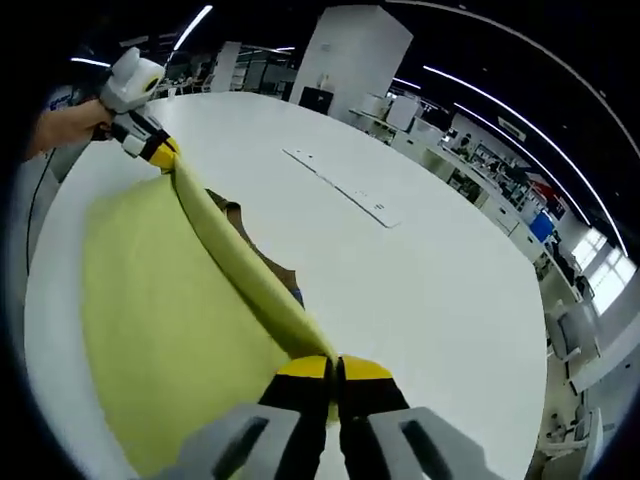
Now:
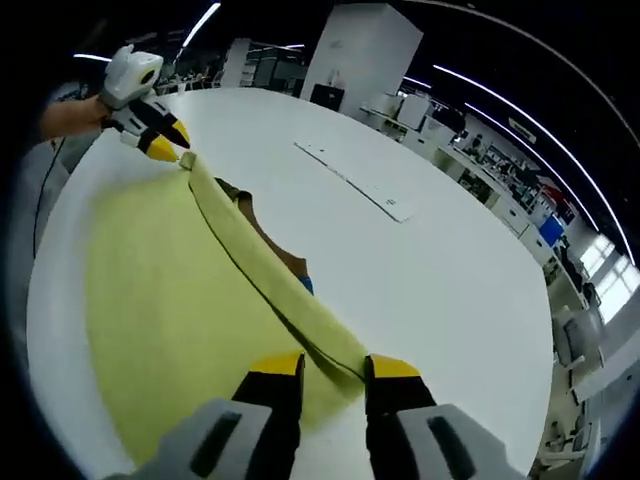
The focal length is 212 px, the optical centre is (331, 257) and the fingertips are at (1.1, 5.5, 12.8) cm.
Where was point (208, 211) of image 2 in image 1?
[198, 223]
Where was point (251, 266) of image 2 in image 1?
[241, 277]
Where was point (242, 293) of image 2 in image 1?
[232, 303]
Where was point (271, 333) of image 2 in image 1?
[260, 347]
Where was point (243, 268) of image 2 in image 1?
[233, 279]
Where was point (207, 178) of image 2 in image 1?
[198, 189]
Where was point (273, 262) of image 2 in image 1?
[263, 273]
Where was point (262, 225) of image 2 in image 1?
[251, 237]
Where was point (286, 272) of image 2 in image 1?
[276, 284]
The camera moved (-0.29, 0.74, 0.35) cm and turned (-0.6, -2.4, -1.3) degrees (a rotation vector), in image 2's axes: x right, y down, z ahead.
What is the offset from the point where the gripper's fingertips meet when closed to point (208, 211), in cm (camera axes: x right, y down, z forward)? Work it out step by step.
Same point in image 1: (198, 223)
Lens distortion: too large to triangulate
Estimated depth: about 19.1 cm
Right of the camera: about -12.8 cm
Down from the camera: about -4.8 cm
From the fingertips = (right, down, depth) - fingertips = (-12.8, -4.8, 19.1) - (1.1, 5.5, 12.8) = (-13.9, -10.3, 6.3) cm
Would the fingertips close on that exact spot? no
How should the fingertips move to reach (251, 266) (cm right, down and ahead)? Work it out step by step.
Same point in image 1: (241, 277)
Lens distortion: small
Without the rotation = (241, 277) rotated by (0.6, 2.4, 1.3) degrees = (251, 273)
Shift in y = 273 - 266 = 7 px, too small to triangulate
Estimated depth: about 16.4 cm
Right of the camera: about -6.5 cm
Down from the camera: about 0.7 cm
From the fingertips = (right, down, depth) - fingertips = (-6.5, 0.7, 16.4) - (1.1, 5.5, 12.8) = (-7.6, -4.8, 3.6) cm
Would the fingertips close on that exact spot? no
